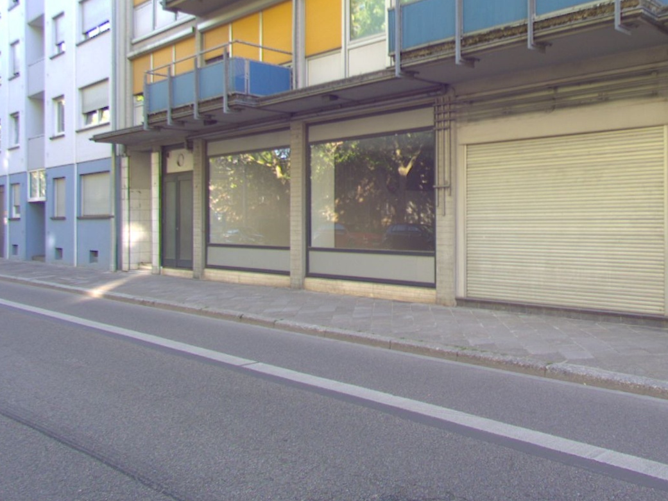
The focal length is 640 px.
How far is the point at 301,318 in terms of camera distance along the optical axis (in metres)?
10.3

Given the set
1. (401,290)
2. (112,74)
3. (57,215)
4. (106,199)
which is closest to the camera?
(401,290)

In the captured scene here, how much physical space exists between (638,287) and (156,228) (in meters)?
13.3

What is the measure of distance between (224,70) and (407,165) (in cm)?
961

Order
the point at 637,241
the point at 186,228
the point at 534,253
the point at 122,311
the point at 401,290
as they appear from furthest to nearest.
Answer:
the point at 186,228, the point at 122,311, the point at 401,290, the point at 534,253, the point at 637,241

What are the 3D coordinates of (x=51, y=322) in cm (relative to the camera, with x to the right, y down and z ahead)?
(-448, 110, 1116)

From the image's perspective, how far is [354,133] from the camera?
12089 mm

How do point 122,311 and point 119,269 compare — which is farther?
point 119,269

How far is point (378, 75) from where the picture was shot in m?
10.1

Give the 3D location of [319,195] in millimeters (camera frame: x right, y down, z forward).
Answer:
(-279, -1112, 13506)

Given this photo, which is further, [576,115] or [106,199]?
[106,199]

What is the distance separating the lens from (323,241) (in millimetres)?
13608

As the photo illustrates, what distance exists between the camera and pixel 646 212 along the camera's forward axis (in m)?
7.90

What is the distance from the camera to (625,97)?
8.02 metres

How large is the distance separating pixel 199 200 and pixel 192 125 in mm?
2174

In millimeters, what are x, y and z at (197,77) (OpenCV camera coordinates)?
(-2778, -3483, 13553)

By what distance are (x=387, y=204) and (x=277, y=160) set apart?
519 centimetres

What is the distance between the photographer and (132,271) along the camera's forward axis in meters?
19.5

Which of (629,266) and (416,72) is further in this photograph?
(416,72)

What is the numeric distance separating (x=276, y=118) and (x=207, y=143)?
9.93 feet

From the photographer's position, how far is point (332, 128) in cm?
1266

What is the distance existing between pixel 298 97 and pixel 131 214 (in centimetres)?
956

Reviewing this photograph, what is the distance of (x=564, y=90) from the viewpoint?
8671mm
